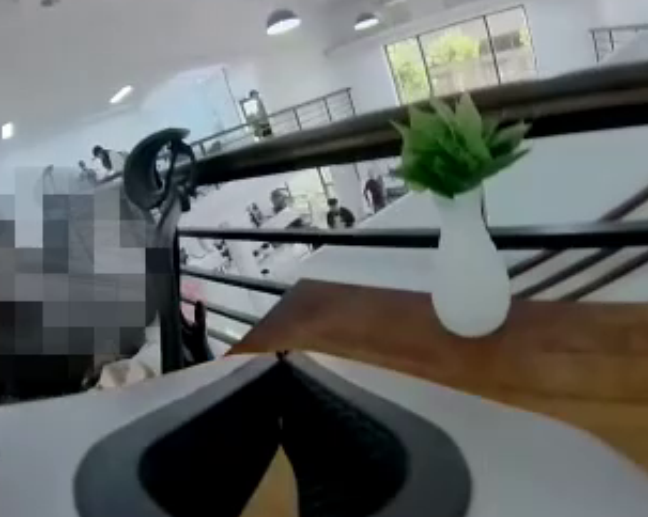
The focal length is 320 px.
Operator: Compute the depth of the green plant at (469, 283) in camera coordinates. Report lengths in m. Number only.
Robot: 0.40
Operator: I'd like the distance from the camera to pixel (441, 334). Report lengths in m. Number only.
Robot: 0.46
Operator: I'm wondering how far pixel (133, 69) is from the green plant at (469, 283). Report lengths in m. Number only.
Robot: 5.23
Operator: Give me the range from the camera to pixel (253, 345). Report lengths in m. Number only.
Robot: 0.56
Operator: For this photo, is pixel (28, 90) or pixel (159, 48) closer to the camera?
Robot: pixel (28, 90)
